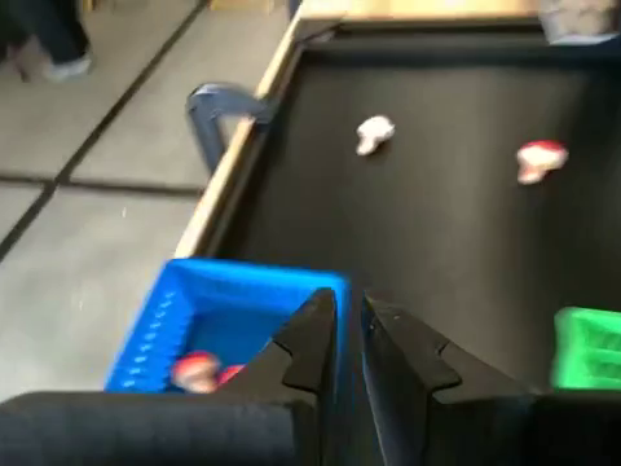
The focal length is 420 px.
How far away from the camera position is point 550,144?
0.337m

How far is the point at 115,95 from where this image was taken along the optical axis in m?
2.216

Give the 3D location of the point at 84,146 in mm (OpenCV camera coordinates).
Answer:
(-1045, -399, 1939)

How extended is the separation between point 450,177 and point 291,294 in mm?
186

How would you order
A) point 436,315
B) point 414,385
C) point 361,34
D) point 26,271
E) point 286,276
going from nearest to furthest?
point 414,385 → point 286,276 → point 436,315 → point 361,34 → point 26,271

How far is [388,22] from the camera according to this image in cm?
51.5

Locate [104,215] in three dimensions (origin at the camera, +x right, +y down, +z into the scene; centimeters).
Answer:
(-79.0, -6.7, 160.4)

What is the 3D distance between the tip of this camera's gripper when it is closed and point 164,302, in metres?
0.176

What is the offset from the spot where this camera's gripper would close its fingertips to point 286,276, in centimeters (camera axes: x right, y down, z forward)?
(-2.5, 0.5, 13.1)

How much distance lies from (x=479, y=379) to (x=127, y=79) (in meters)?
2.632

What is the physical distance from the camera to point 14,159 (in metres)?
1.941

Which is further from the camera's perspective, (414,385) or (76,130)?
(76,130)

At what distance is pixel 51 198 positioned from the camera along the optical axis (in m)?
1.711

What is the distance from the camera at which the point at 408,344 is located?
0.072 meters

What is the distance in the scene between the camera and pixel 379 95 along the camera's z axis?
44.2cm

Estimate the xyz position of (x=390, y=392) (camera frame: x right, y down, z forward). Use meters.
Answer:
(0.015, 0.029, 0.076)

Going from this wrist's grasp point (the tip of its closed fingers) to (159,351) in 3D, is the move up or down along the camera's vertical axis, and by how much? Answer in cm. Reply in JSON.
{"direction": "down", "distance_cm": 5.0}

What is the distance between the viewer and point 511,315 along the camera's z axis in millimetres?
266

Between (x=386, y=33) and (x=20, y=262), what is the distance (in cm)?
154.6

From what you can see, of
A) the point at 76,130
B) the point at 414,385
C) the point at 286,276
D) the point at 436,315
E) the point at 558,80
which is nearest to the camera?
the point at 414,385

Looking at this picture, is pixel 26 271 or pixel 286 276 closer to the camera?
pixel 286 276

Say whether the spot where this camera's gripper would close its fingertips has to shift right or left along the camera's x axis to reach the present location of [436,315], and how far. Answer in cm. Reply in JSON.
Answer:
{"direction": "right", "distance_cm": 7.2}

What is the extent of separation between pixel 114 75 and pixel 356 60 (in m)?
2.300

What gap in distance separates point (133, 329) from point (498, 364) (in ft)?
0.693

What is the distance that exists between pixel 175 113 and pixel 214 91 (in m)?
1.768

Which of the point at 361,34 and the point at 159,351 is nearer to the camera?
the point at 159,351

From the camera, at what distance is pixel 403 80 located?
45.4cm
